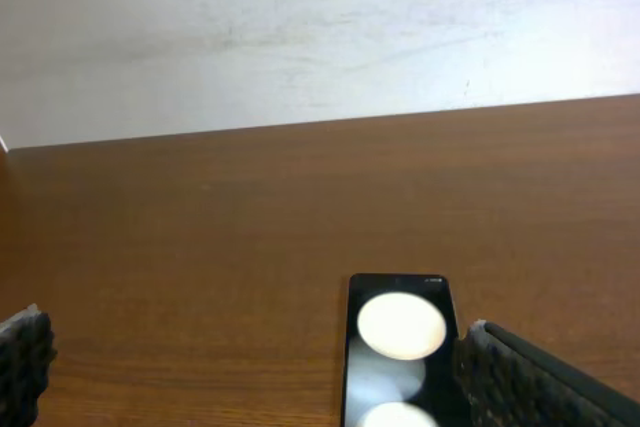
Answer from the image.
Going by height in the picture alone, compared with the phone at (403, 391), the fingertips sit higher.
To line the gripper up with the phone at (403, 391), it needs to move 81 mm right.
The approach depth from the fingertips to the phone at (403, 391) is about 109 mm.
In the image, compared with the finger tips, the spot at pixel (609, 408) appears lower.
